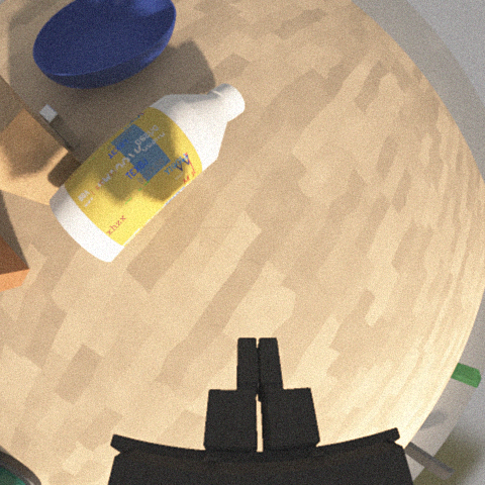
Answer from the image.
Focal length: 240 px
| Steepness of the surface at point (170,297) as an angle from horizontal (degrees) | 0 |
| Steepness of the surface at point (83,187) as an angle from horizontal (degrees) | 14 |
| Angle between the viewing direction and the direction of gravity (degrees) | 16 |
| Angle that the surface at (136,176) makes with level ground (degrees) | 21 |
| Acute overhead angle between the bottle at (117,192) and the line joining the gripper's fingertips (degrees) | 46 |
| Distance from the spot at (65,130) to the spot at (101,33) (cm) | 14.5 |
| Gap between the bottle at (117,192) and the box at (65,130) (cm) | 3.6 |
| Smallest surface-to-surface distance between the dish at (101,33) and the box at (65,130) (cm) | 3.2 |
